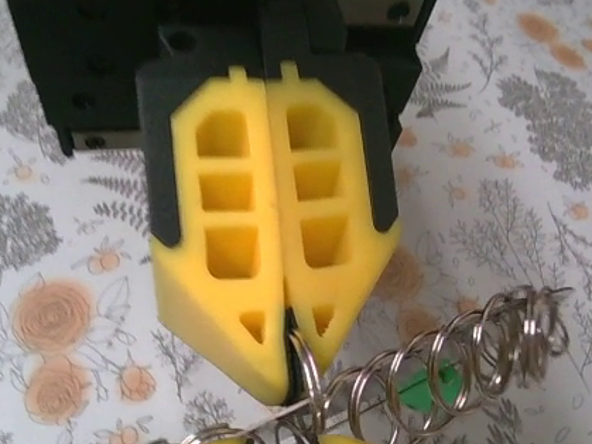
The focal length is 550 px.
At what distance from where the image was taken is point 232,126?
11.7 cm

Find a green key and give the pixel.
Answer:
[431, 390]

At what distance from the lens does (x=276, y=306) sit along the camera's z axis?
106 mm

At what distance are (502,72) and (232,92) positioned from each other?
1.377 ft

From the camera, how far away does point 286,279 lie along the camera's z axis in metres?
0.11

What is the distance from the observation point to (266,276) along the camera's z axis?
0.350 feet

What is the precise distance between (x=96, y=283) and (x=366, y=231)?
222mm

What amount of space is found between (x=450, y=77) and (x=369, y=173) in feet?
1.23

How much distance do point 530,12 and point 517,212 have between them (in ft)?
0.84

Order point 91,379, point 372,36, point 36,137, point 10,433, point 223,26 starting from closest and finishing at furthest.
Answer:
point 223,26 < point 372,36 < point 10,433 < point 91,379 < point 36,137

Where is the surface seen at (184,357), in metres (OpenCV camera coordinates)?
(-0.058, 0.071, 0.283)

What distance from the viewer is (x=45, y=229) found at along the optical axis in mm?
308

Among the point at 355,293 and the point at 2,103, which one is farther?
the point at 2,103

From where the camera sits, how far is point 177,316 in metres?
0.11

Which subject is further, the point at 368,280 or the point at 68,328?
the point at 68,328

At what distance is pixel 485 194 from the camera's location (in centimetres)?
39.4

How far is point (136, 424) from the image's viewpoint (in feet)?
0.85

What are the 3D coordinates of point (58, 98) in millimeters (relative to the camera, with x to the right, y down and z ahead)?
(-59, -31, 137)
